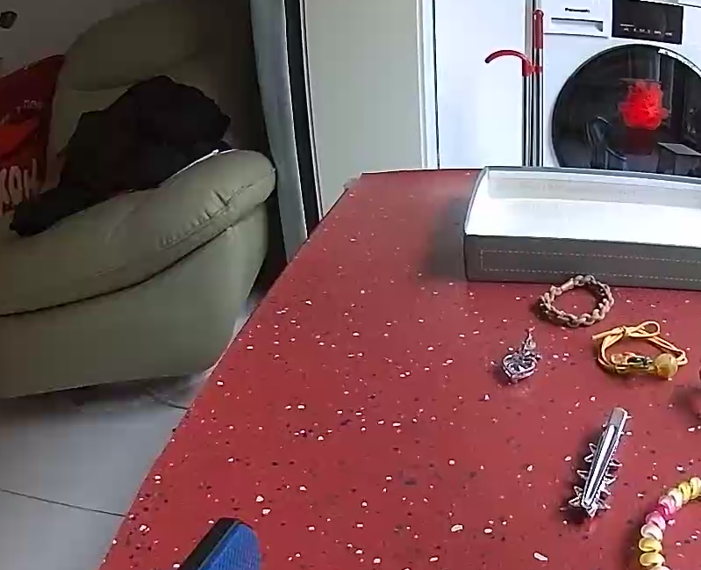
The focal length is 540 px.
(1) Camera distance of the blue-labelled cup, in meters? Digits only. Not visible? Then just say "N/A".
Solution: N/A
(2) Find a spiked silver clip and give the pixel. Not visible? Then just say "N/A".
Solution: <598, 465>
(3) Point to the pale green armchair. Not visible? Then just say "N/A".
Solution: <127, 241>
